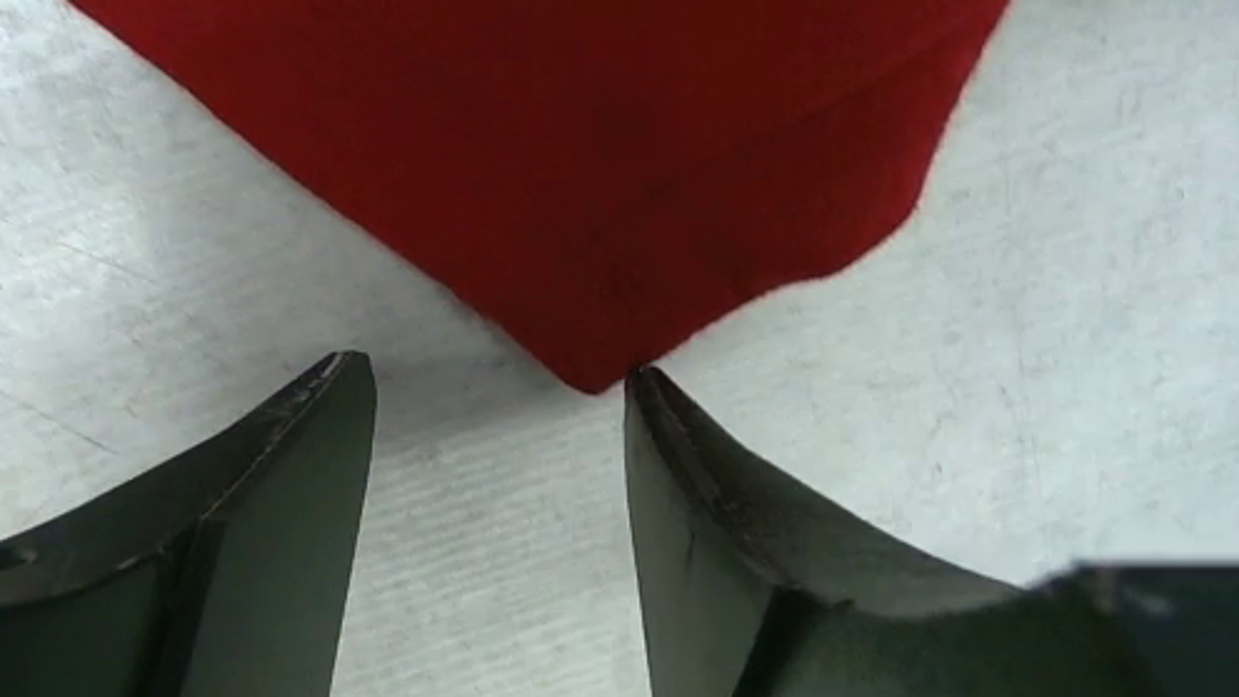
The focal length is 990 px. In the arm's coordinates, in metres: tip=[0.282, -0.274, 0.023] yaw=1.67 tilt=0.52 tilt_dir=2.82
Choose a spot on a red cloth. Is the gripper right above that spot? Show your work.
Red cloth: at (580, 38)
Spot straight below the gripper: (484, 356)
Error right in the picture ≈ 0.011 m
Error up in the picture ≈ 0.052 m
Picture right, in the arm's axes = (cos(yaw), sin(yaw)) = (cos(1.67), sin(1.67)) = (-0.099, 0.995)
Picture up, in the arm's axes = (-sin(yaw), cos(yaw)) = (-0.995, -0.099)
Move = error right * picture right + error up * picture up = 0.011 * (-0.099, 0.995) + 0.052 * (-0.995, -0.099) = (-0.053, 0.006) m
New position = tip + move = (0.282, -0.274) + (-0.053, 0.006) = (0.229, -0.268) m
Length of the move = sqrt((-0.053)^2 + 0.006^2) = 0.053 m
Lined up (within 0.02 m)? 0.053 >= 0.02, so no
